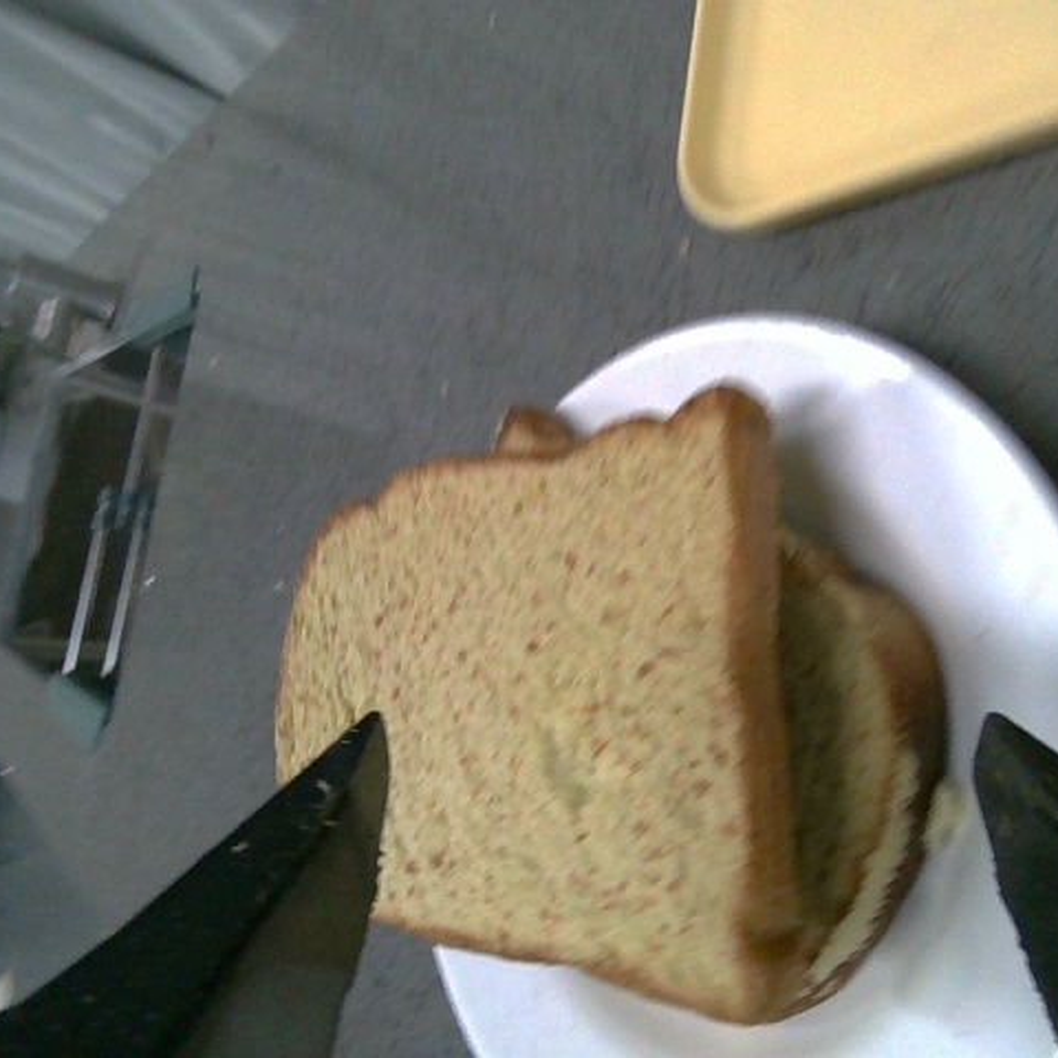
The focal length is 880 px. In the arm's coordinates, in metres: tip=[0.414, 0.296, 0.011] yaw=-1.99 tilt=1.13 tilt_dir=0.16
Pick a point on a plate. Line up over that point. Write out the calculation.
Plate: pixel (902, 472)
Where the gripper would land: (1029, 779)
Offset right in the image ≈ -0.005 m
Offset up in the image ≈ 0.055 m
Image right, in the arm's axes = (cos(yaw), sin(yaw)) = (cos(-1.99), sin(-1.99)) = (-0.407, -0.913)
Image up, in the arm's axes = (-sin(yaw), cos(yaw)) = (0.913, -0.407)
Move = offset right × image right + offset up × image up = -0.005 × (-0.407, -0.913) + 0.055 × (0.913, -0.407) = (0.052, -0.018) m
Target = tip + move = (0.414, 0.296) + (0.052, -0.018) = (0.466, 0.278) m
Length of the move = √(0.052² + (-0.018)²) = 0.055 m
Lined up to begin with (within 0.02 m)? 0.055 ≥ 0.02, so no
